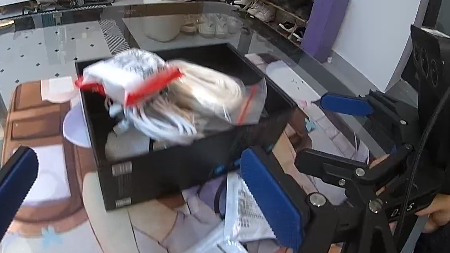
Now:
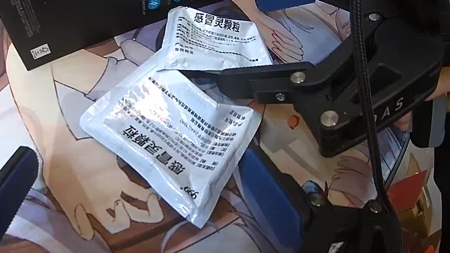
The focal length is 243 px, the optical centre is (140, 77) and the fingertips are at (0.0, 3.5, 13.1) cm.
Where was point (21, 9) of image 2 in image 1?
[121, 181]
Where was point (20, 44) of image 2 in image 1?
[107, 195]
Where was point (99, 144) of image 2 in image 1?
out of view
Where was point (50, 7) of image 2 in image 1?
[141, 176]
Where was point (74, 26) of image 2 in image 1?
[153, 186]
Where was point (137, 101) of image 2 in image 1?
out of view
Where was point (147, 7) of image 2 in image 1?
[213, 172]
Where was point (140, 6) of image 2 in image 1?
[207, 172]
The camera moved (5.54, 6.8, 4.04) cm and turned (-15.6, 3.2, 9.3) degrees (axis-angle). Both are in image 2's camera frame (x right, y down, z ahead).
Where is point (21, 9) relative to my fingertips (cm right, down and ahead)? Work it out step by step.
In image 1: (121, 181)
Lens distortion: too large to triangulate
Estimated depth ≈ 12.5 cm
Right of the camera ≈ -6.9 cm
Down from the camera ≈ -3.9 cm
From the fingertips = (right, down, depth) − fingertips = (-6.9, -3.9, 12.5) − (0.0, 3.5, 13.1) = (-6.9, -7.4, -0.6) cm
Between the fingers? no
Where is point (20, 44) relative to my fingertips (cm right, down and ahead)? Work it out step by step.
In image 1: (107, 195)
Lens distortion: too large to triangulate
Estimated depth ≈ 14.1 cm
Right of the camera ≈ -7.7 cm
Down from the camera ≈ -2.1 cm
From the fingertips = (right, down, depth) − fingertips = (-7.7, -2.1, 14.1) − (0.0, 3.5, 13.1) = (-7.7, -5.6, 1.0) cm
Between the fingers? no
